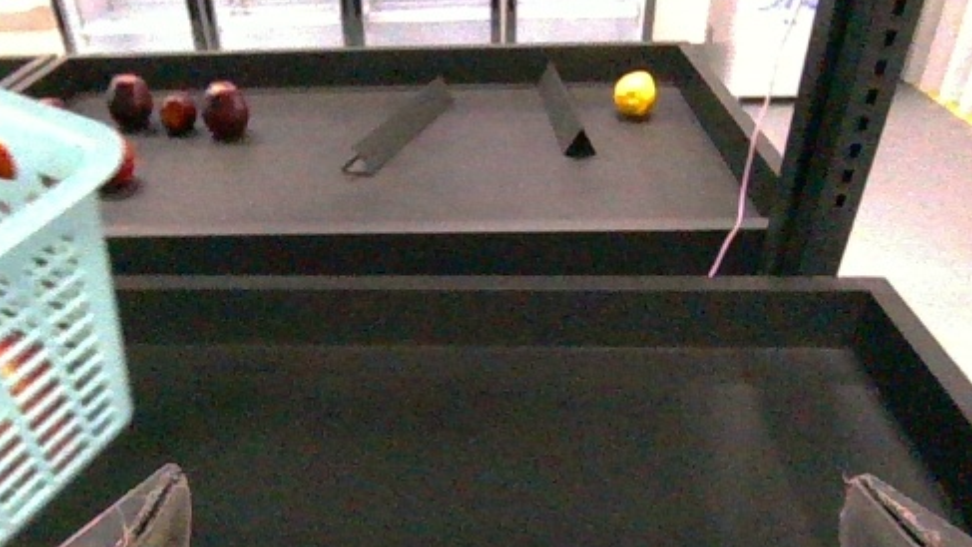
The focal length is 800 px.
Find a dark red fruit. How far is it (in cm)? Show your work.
Position in the image: (126, 94)
Edges: (130, 74), (130, 130)
Apparent size = 130 - 74 = 56 px
Real size ≈ 9.1 cm
Depth = focal length * real size / apparent size = 800 * 9.1 / 56 = 130.0 cm
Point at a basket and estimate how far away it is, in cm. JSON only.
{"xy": [20, 418], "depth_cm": 41.3}
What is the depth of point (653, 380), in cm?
76.2
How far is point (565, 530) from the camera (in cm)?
60.9
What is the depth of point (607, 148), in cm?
124.6
